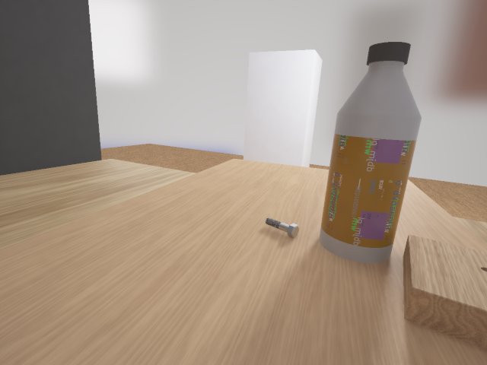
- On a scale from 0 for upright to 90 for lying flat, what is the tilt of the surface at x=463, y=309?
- 0°
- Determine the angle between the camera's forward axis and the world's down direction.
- 75°
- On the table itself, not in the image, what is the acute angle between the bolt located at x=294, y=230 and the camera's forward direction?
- 48°
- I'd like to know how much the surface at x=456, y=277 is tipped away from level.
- 0°
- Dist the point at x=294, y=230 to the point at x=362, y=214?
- 6.9 cm
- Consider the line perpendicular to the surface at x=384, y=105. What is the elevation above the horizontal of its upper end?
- 29°
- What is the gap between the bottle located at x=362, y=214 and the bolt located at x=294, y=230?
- 2.1 cm
